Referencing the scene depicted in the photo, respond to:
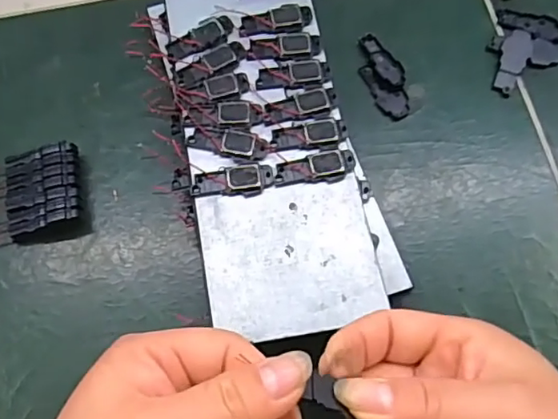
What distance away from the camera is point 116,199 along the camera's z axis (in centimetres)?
30.3

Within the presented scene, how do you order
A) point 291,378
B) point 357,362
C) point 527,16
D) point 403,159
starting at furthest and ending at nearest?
1. point 527,16
2. point 403,159
3. point 357,362
4. point 291,378

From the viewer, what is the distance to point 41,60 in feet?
1.081

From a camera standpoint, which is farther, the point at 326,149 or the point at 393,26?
the point at 393,26

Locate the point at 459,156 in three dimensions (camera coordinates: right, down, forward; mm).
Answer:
(97, -29, 316)

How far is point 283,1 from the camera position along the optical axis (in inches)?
12.35

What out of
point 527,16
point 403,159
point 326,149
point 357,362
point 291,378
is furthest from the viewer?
point 527,16

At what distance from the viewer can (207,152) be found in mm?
284

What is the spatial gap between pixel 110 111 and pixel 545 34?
0.257 meters

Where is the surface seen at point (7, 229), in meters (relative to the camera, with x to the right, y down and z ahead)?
(-0.141, 0.010, 0.288)

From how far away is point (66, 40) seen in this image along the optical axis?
33.6 cm

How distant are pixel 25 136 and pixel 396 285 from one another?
0.216m

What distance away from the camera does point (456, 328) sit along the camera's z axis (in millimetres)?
232

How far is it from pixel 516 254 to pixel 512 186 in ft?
0.122

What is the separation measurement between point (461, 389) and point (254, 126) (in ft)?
0.508

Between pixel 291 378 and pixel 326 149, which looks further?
pixel 326 149

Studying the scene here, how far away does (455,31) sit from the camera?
1.132 feet

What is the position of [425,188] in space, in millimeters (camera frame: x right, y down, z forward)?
(77, -11, 308)

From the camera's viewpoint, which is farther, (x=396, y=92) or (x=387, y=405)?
(x=396, y=92)

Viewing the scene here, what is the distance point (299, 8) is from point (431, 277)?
0.158 meters

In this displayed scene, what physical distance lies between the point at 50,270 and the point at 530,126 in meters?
0.268

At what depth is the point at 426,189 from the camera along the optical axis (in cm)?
30.9

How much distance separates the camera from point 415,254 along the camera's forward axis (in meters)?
0.296
